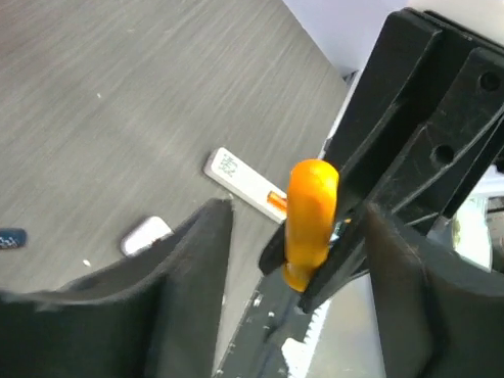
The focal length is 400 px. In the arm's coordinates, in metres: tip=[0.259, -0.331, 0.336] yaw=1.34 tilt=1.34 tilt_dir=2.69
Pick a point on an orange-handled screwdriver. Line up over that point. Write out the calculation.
Orange-handled screwdriver: at (310, 211)
Going straight down, the gripper lands at: (59, 270)
Error right in the picture ≈ -0.012 m (measured in the arm's xy plane; from this camera angle, the point appears right of the landing spot)
Error up in the picture ≈ -0.008 m (measured in the arm's xy plane; from this camera angle, the point appears above the landing spot)
Picture right, in the arm's axes = (cos(yaw), sin(yaw)) = (cos(1.34), sin(1.34)) = (0.229, 0.973)
Picture up, in the arm's axes = (-sin(yaw), cos(yaw)) = (-0.973, 0.229)
Move = error right * picture right + error up * picture up = -0.012 * (0.229, 0.973) + (-0.008) * (-0.973, 0.229) = (0.005, -0.014) m
New position = tip + move = (0.259, -0.331) + (0.005, -0.014) = (0.264, -0.345) m
Distance to move = sqrt(0.005^2 + (-0.014)^2) = 0.015 m
Already lined up (within 0.02 m)? 0.015 < 0.02, so yes
